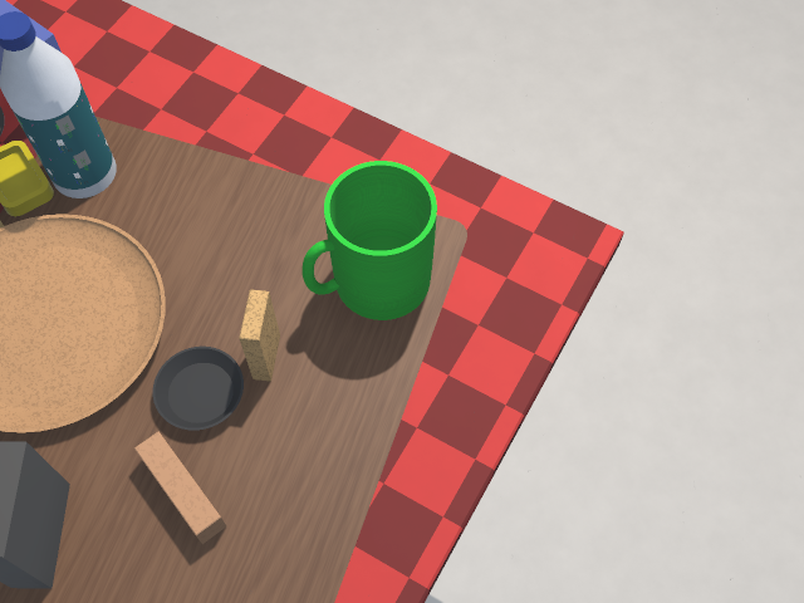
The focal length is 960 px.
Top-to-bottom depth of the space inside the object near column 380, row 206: 11.0 centimeters
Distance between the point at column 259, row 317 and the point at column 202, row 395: 10.5 centimeters
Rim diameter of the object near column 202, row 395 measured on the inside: 7.3 centimeters
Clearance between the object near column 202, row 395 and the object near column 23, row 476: 9.0 centimeters
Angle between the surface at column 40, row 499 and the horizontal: 90°
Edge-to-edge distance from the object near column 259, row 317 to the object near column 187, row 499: 9.0 centimeters
